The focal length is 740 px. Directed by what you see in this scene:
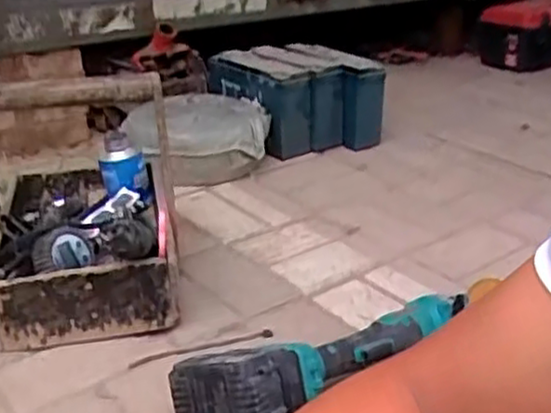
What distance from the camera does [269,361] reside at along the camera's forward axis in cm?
70.9

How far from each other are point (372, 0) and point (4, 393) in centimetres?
140.4

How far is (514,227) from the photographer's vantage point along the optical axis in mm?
1213

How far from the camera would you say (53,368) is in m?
0.869

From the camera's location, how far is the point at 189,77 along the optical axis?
173.0cm

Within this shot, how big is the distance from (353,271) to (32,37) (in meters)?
0.779

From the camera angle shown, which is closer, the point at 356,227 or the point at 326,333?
the point at 326,333

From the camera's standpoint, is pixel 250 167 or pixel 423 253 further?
pixel 250 167

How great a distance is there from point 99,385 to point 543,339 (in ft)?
2.155

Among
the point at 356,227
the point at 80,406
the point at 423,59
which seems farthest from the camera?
the point at 423,59

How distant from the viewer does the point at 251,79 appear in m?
1.531

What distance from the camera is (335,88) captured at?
147.0 centimetres

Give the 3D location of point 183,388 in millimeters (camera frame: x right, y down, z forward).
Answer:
(-90, 178, 732)

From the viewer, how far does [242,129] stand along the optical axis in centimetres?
141.9

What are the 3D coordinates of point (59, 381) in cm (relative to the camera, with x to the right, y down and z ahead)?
(-24.4, 19.8, 84.8)

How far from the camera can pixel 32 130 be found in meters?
1.452

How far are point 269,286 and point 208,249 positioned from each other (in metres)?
0.158

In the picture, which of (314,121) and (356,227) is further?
(314,121)

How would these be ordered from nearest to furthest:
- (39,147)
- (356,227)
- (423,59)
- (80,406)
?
(80,406) < (356,227) < (39,147) < (423,59)

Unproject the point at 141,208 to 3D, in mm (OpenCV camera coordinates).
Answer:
(-194, 3, 1079)

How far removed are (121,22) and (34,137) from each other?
1.003 ft

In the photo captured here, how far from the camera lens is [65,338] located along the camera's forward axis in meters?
0.894

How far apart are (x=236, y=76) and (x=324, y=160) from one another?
0.853ft
